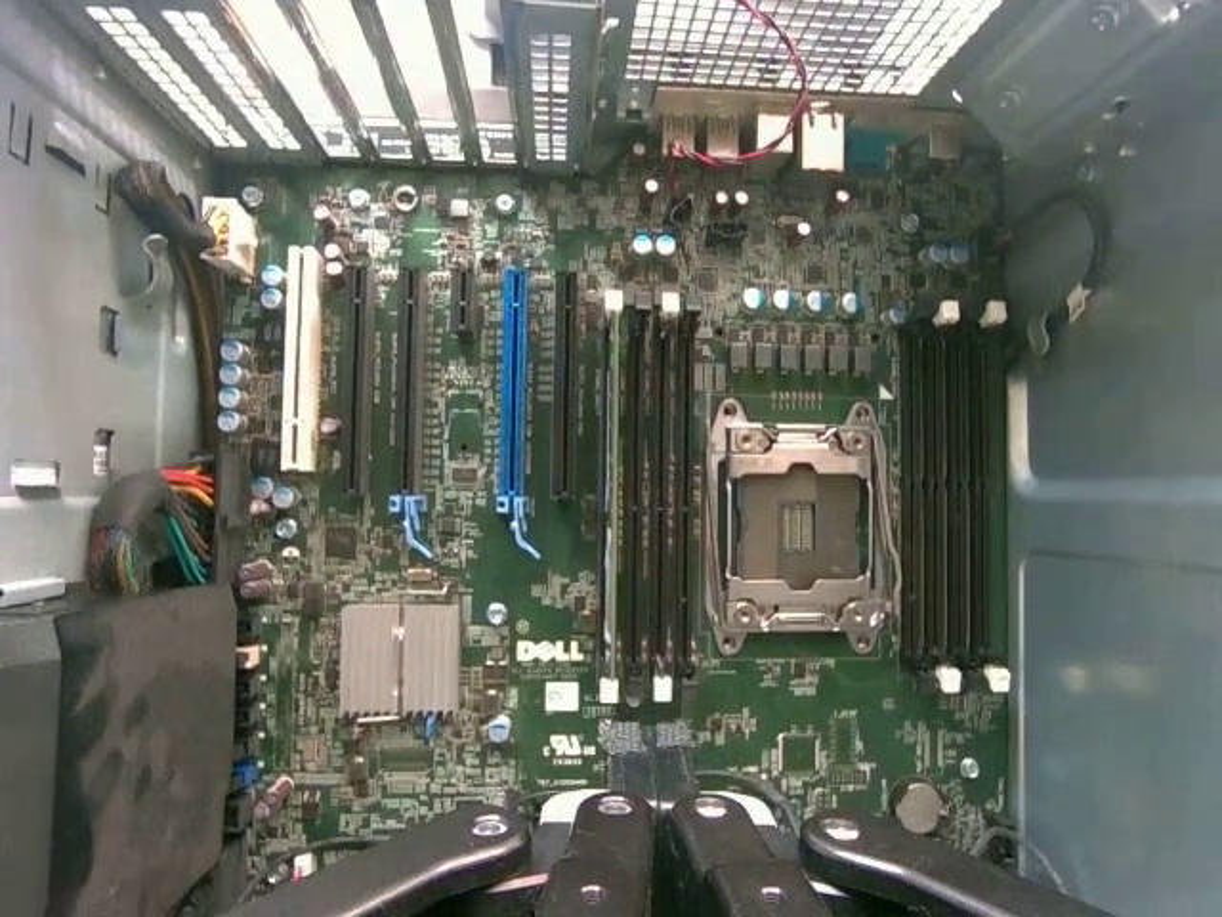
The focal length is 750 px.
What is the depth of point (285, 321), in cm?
29.6
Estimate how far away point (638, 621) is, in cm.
29.8
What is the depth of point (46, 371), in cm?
20.7
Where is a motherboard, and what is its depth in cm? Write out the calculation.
Pixel: (608, 516)
Edge pixels: (251, 505), (1000, 496)
Size in pixels = sqrt((1000 - 251)^2 + (505 - 496)^2) = 749 px
Real size: about 30.1 cm
Depth = focal length * real size / size in pixels = 750 * 30.1 / 749 = 30.1 cm
